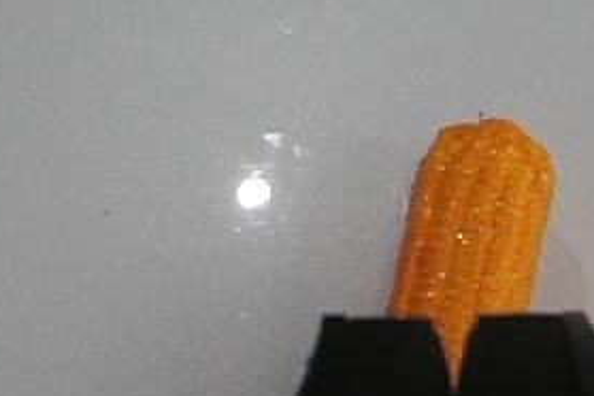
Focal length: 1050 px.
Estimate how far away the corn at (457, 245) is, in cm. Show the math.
Physical size ≈ 4.2 cm
Opposite edges: (405, 234), (537, 262)
Apparent size = √((537 - 405)² + (262 - 234)²) = 135 px
Distance from the camera = focal length · physical size / apparent size = 1050 · 4.2 / 135 = 32.7 cm
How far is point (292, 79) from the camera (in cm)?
40.9
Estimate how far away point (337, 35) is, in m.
0.42
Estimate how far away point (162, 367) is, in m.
0.34
